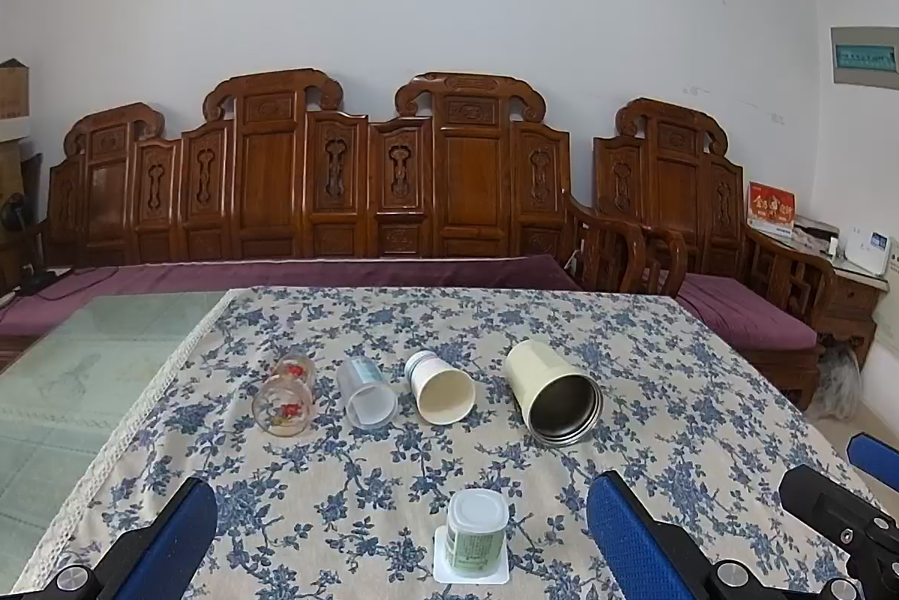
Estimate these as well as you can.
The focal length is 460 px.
1. If you start at the cream paper cup at [440, 391] and move toward the small green-labelled cup at [473, 538] in the picture, do you go down or up?
Down.
2. To be placed on the translucent plastic cup at [367, 395], does the small green-labelled cup at [473, 538] have to go down or up in the frame?
Up.
3. Is the cream paper cup at [440, 391] narrow enough for a 6 in grip? (yes/no)
Yes.
4. In comparison to the small green-labelled cup at [473, 538], how is the translucent plastic cup at [367, 395] placed relative to the camera: farther or closer?
Farther.
5. Tell me whether the small green-labelled cup at [473, 538] has to head closer to the camera or farther from the camera to reach the cream paper cup at [440, 391].
Farther.
